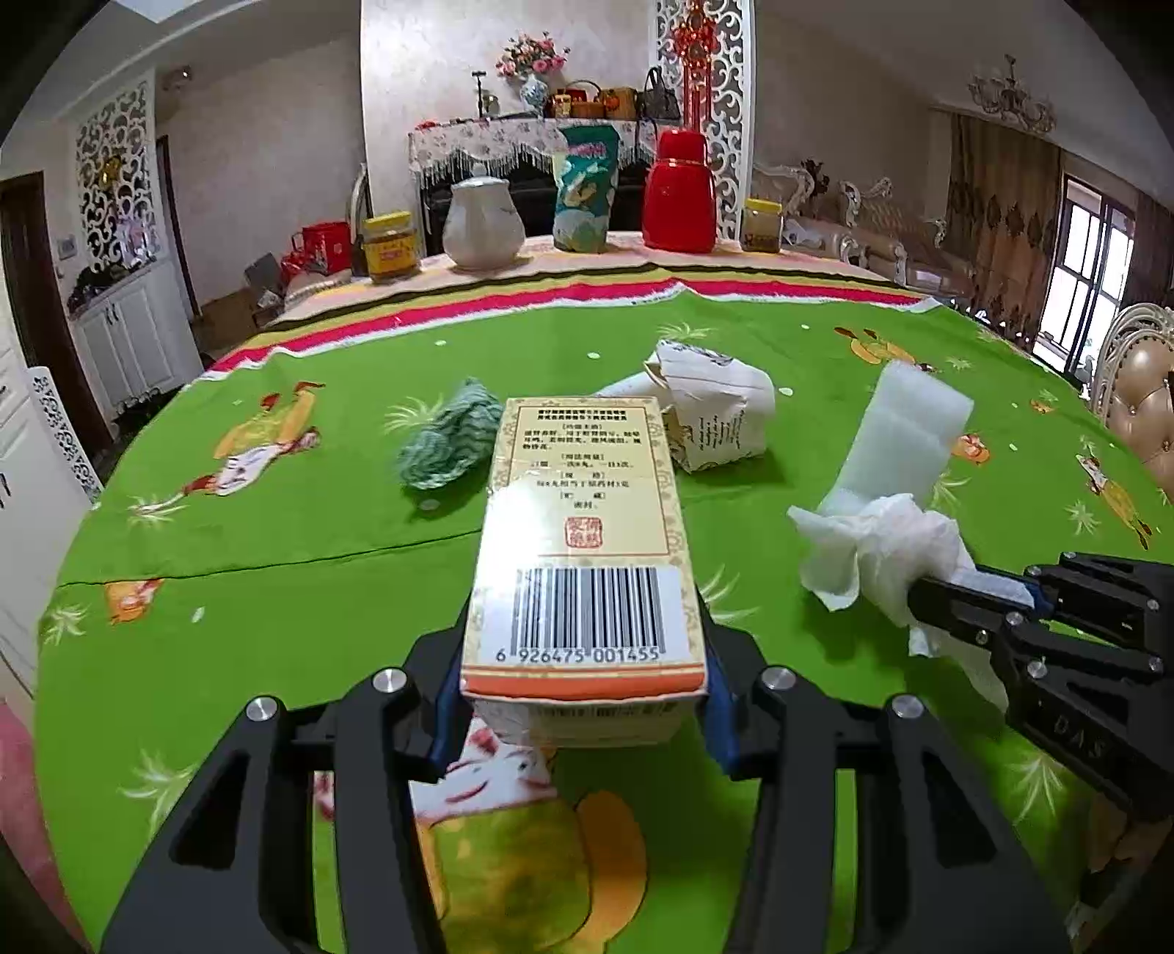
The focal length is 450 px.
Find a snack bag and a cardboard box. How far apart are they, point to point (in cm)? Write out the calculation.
Snack bag: at (588, 173), depth ≈ 62.3 cm
Cardboard box: at (585, 643), depth ≈ 8.8 cm
Difference in the image plane ≈ 54.4 cm
Depth difference = 62.3 − 8.8 = 53.5 cm
Distance = √(difference in the image plane² + depth difference²) = √(54.4² + 53.5²) = 76.3 cm
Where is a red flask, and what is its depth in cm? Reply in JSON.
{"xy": [679, 190], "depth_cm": 65.8}
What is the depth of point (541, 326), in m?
0.42
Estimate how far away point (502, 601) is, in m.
0.10
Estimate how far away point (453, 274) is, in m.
0.61
